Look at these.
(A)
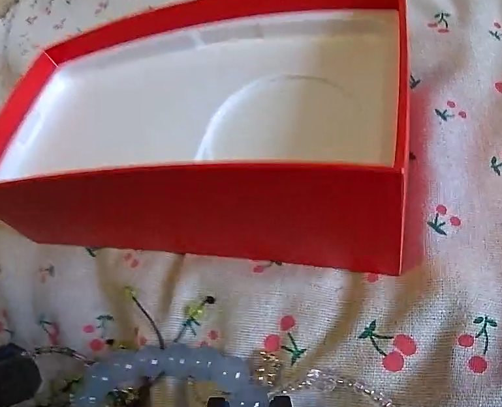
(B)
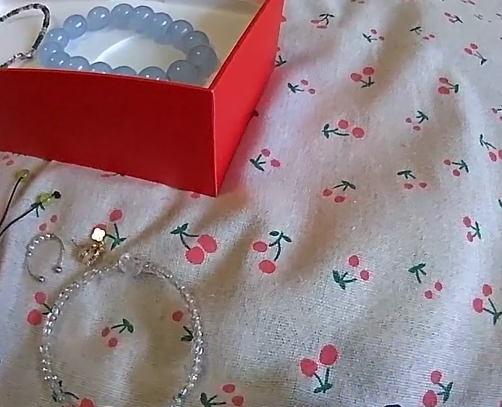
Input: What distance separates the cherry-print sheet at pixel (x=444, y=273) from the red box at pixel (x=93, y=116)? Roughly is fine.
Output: 6 inches
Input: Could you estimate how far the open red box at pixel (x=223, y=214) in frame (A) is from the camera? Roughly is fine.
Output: 5 inches
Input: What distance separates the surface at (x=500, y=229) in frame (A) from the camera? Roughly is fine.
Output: 5 inches
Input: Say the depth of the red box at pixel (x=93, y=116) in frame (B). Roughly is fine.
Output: 5 inches
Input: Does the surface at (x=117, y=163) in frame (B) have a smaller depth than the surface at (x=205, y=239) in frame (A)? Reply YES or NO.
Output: NO
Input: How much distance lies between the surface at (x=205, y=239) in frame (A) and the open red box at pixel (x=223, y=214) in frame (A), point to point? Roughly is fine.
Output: 1 inch
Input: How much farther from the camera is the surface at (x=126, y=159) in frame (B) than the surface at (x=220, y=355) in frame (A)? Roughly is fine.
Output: 1 inch
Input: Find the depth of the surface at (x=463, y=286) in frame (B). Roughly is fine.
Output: 5 inches
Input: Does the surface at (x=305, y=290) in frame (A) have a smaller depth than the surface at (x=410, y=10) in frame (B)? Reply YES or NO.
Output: YES
